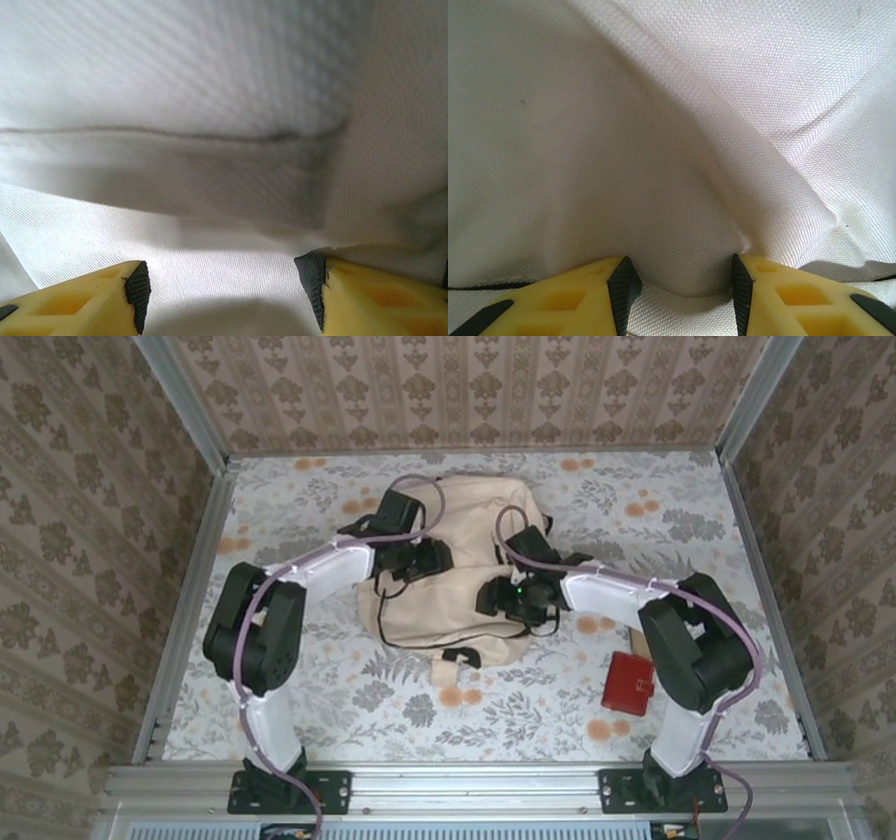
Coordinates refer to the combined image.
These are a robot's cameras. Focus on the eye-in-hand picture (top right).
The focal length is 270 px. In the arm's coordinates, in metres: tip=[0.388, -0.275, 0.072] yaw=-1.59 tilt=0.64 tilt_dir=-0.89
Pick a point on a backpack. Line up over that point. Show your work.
Backpack: at (658, 140)
Spot straight below the gripper: (679, 268)
Offset right in the image ≈ -0.006 m
Offset up in the image ≈ 0.044 m
Image right, in the arm's axes = (cos(yaw), sin(yaw)) = (cos(-1.59), sin(-1.59)) = (-0.019, -1.000)
Image up, in the arm's axes = (-sin(yaw), cos(yaw)) = (1.000, -0.019)
Move = offset right × image right + offset up × image up = -0.006 × (-0.019, -1.000) + 0.044 × (1.000, -0.019) = (0.044, 0.005) m
Target = tip + move = (0.388, -0.275) + (0.044, 0.005) = (0.432, -0.270) m
Length of the move = √(0.044² + 0.005²) = 0.044 m
Lined up before moving (within 0.02 m)? 0.044 ≥ 0.02, so no
